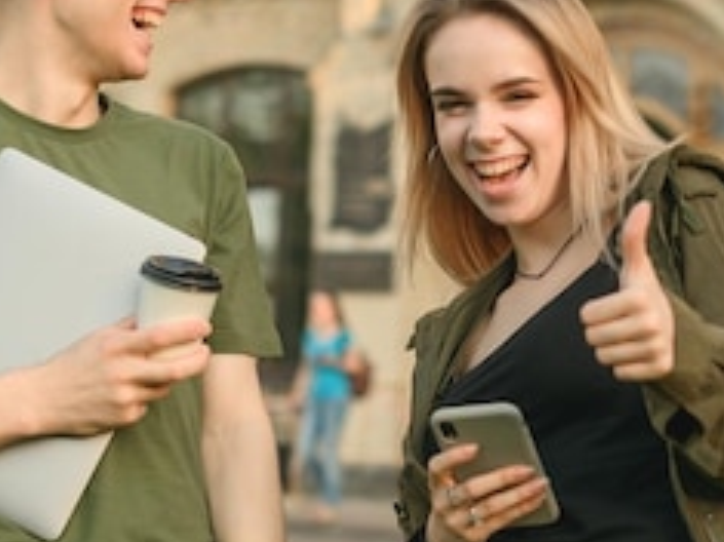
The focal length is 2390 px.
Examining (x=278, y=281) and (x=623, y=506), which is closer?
(x=623, y=506)

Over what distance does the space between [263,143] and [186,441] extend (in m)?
19.7

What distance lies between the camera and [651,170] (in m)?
3.04

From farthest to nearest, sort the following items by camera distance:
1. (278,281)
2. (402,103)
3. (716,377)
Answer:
1. (278,281)
2. (402,103)
3. (716,377)

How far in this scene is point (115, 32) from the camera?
2966 millimetres

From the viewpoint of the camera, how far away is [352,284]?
20.6 metres

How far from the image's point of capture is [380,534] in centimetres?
1798

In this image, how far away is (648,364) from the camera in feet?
8.90

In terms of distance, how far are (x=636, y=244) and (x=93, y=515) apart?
2.34ft

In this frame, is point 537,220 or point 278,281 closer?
point 537,220

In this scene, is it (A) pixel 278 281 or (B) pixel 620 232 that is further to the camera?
(A) pixel 278 281

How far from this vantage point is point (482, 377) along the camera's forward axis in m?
3.14

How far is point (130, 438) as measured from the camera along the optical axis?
2879 mm

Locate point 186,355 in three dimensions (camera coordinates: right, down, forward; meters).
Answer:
(-0.20, 0.10, 2.70)

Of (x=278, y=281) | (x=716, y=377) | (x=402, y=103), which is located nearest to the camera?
(x=716, y=377)

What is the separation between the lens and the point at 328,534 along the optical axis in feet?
58.4

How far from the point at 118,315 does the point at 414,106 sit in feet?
2.24

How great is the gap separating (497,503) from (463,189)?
0.56 meters

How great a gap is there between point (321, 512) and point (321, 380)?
1069 mm

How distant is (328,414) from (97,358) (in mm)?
16281

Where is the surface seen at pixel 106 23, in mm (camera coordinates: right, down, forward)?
(-317, -307, 2958)

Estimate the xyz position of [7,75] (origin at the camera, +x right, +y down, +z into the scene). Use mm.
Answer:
(-446, -246, 3008)

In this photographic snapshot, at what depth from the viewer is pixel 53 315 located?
2.81 meters
